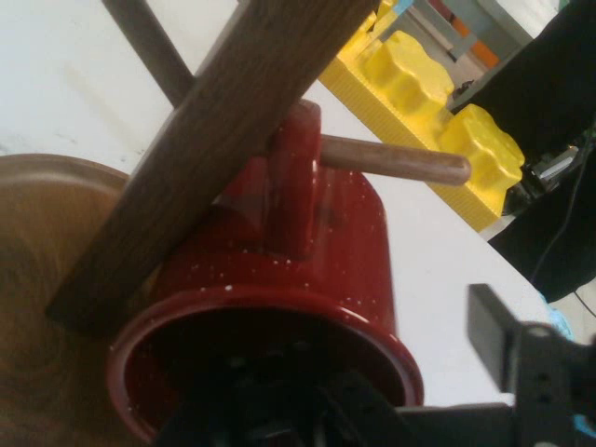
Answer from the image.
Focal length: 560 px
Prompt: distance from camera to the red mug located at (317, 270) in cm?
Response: 15

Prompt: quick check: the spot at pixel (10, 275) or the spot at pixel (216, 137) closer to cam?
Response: spot at pixel (216, 137)

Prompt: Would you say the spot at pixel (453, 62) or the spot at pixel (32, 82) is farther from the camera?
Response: spot at pixel (453, 62)

